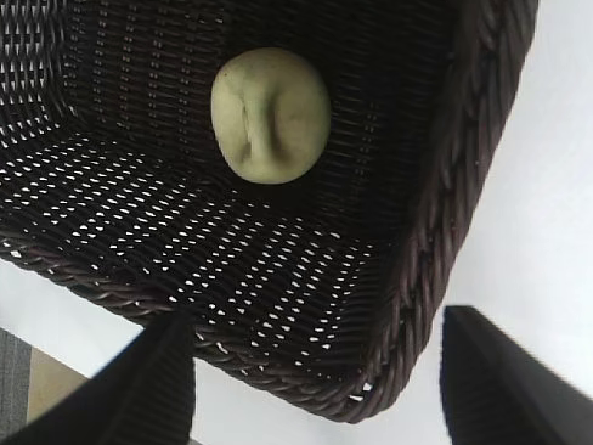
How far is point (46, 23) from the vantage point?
363mm

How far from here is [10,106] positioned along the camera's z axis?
0.362m

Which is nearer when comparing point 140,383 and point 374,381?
point 140,383

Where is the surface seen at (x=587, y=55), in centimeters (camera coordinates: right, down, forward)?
(12.8, -7.3, 27.1)

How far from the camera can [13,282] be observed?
474mm

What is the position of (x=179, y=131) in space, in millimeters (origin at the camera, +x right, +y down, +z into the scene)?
(-68, -52, 358)

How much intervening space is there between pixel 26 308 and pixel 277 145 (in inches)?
11.24

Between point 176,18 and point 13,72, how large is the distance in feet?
0.336

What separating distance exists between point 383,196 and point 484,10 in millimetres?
143

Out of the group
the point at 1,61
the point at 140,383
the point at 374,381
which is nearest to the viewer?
the point at 140,383

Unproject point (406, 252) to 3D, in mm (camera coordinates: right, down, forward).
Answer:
(38, 10, 218)

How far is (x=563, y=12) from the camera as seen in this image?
269mm

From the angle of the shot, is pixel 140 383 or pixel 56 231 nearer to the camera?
pixel 140 383

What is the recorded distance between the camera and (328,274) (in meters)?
0.307

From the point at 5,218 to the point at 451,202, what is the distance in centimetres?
22.5

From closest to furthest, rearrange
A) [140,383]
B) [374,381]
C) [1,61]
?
[140,383] < [374,381] < [1,61]

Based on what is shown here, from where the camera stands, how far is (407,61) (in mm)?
294

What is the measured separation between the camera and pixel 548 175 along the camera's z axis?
292mm

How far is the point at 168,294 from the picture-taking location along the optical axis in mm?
284

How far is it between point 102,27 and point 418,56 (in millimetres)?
186

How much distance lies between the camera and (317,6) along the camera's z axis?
1.000 feet

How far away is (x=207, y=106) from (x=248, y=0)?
6.2 cm

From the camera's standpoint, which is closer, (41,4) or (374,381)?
(374,381)
